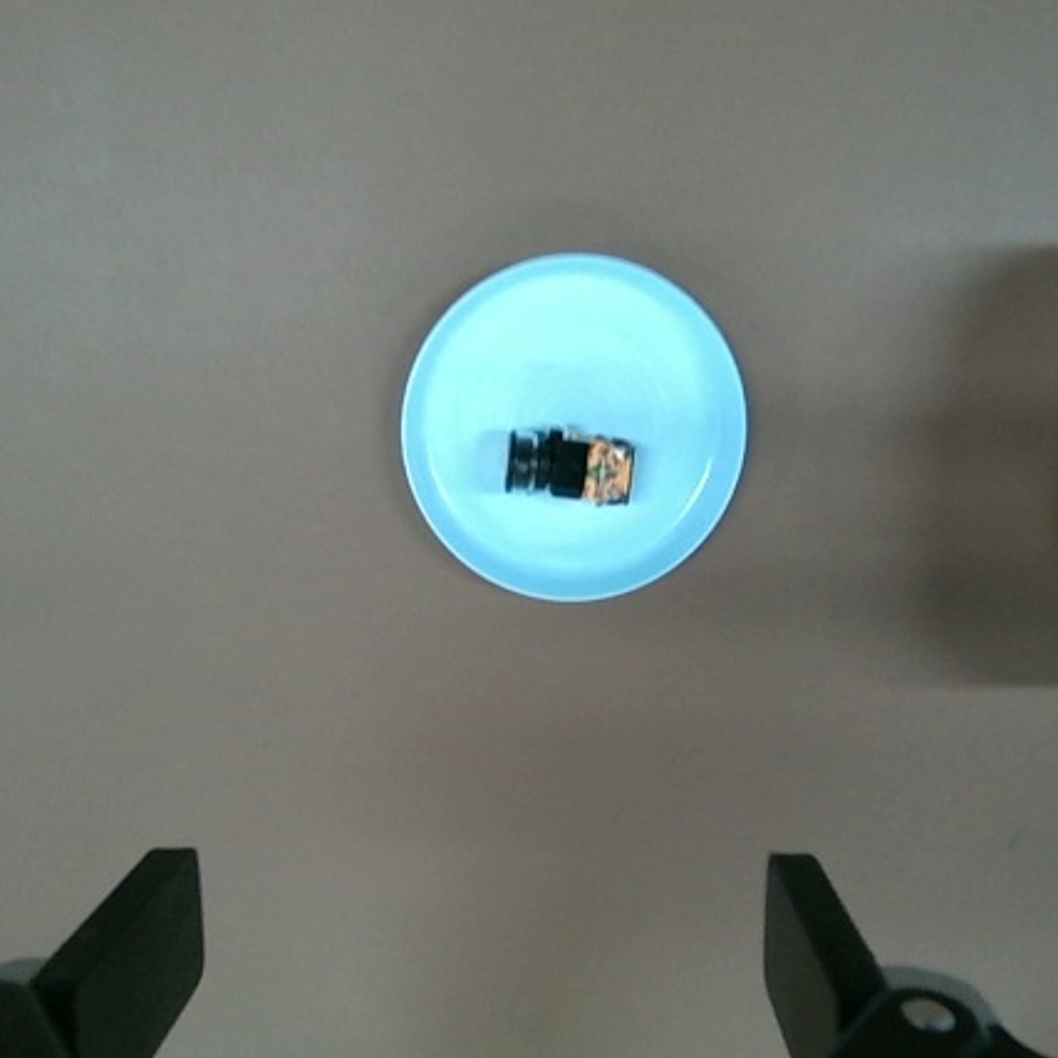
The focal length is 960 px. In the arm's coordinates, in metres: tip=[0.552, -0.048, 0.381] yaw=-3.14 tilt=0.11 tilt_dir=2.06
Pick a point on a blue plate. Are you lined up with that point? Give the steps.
Blue plate: pixel (588, 345)
Spot straight below the gripper: (487, 526)
Offset right in the image ≈ 0.058 m
Offset up in the image ≈ 0.099 m
Image right, in the arm's axes = (cos(yaw), sin(yaw)) = (cos(-3.14), sin(-3.14)) = (-1.000, -0.002)
Image up, in the arm's axes = (-sin(yaw), cos(yaw)) = (0.002, -1.000)
Move = offset right · image right + offset up · image up = 0.058 · (-1.000, -0.002) + 0.099 · (0.002, -1.000) = (-0.058, -0.099) m
New position = tip + move = (0.552, -0.048) + (-0.058, -0.099) = (0.494, -0.147) m
Length of the move = √((-0.058)² + (-0.099)²) = 0.115 m
Lined up (within 0.02 m)? 0.115 ≥ 0.02, so no
